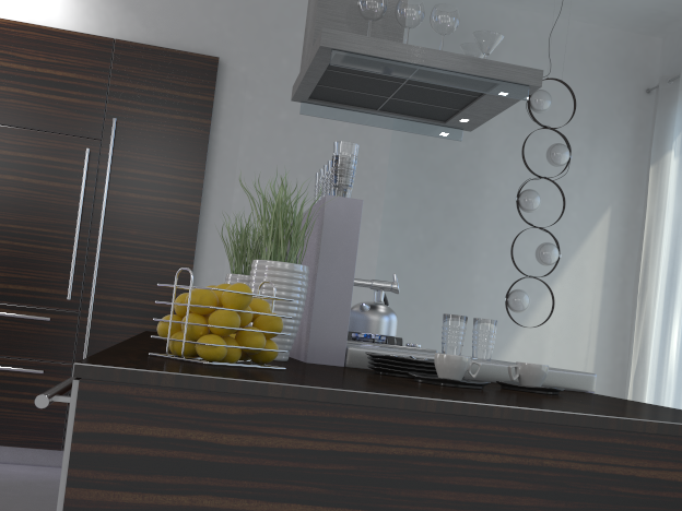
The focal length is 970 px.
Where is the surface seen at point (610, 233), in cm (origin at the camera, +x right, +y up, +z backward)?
(205, 17, -726)

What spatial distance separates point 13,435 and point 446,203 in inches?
130

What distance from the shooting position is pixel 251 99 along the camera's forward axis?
6002 millimetres

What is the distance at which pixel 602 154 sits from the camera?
728 cm

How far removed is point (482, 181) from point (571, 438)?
5.70m

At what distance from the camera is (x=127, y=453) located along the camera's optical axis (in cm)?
140

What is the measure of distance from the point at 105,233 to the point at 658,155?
394cm

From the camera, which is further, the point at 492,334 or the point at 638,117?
the point at 638,117

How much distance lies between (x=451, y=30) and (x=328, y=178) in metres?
1.51

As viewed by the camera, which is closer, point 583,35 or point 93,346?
point 93,346

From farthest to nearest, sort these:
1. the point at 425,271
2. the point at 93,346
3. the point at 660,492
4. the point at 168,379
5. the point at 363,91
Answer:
the point at 425,271
the point at 93,346
the point at 363,91
the point at 660,492
the point at 168,379

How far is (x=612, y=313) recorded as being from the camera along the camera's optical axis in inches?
284

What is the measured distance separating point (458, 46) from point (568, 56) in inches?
34.2

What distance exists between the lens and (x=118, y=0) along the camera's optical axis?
5.91 m

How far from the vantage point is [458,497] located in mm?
1479

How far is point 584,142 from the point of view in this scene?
7.26 metres

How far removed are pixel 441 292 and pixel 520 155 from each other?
119 centimetres

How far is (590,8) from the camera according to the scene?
7011mm

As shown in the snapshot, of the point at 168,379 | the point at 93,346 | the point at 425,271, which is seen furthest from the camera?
the point at 425,271

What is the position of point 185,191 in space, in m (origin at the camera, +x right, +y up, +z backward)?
(-0.91, 0.37, -5.84)

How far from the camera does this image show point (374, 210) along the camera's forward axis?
6.08m

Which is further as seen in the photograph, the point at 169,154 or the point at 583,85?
the point at 583,85

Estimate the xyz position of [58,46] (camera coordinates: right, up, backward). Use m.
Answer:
(-1.60, 1.19, -5.77)
